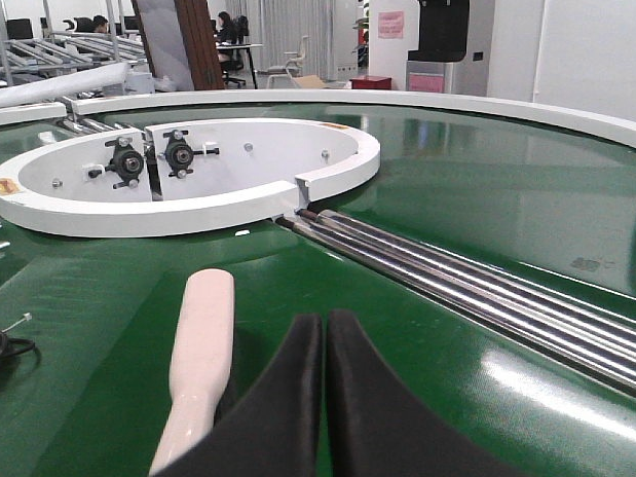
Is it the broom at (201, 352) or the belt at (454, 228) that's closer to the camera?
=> the broom
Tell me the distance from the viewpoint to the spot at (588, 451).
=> 0.310 metres
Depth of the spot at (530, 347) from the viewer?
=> 0.406 metres
